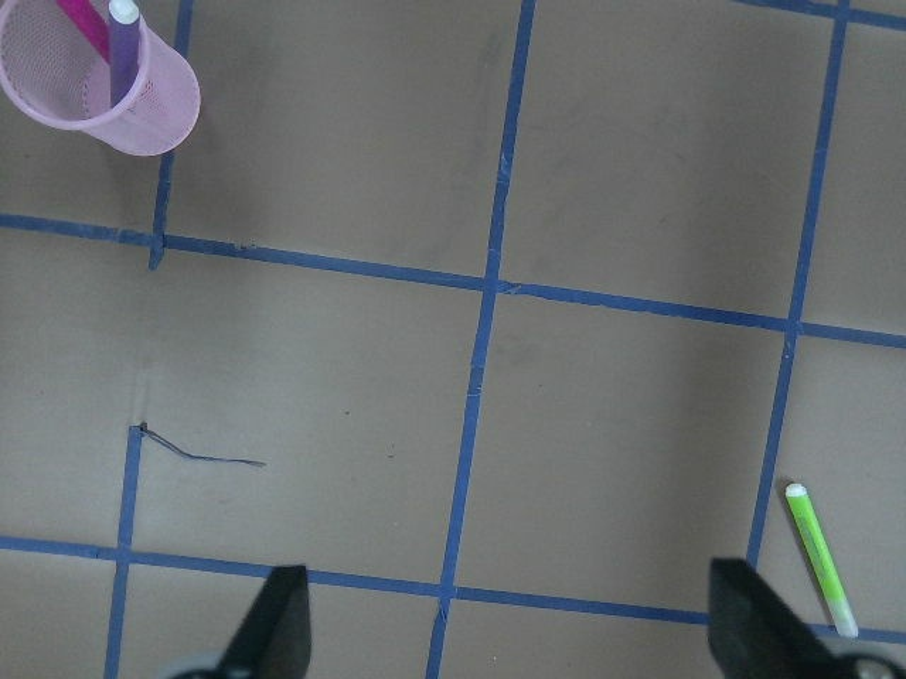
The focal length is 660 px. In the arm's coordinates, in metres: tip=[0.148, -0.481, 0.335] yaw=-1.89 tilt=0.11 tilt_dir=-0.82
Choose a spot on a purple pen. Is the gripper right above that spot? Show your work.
Purple pen: at (121, 60)
Spot straight below the gripper: (449, 410)
Offset right in the picture: about -0.191 m
Offset up in the picture: about 0.223 m
Picture right, in the arm's axes = (cos(yaw), sin(yaw)) = (cos(-1.89), sin(-1.89)) = (-0.314, -0.949)
Picture up, in the arm's axes = (-sin(yaw), cos(yaw)) = (0.949, -0.314)
Move = offset right * picture right + offset up * picture up = -0.191 * (-0.314, -0.949) + 0.223 * (0.949, -0.314) = (0.272, 0.111) m
Goal = tip + move = (0.148, -0.481) + (0.272, 0.111) = (0.420, -0.370) m
Length of the move = sqrt(0.272^2 + 0.111^2) = 0.294 m
Lined up (within 0.02 m)? 0.294 >= 0.02, so no
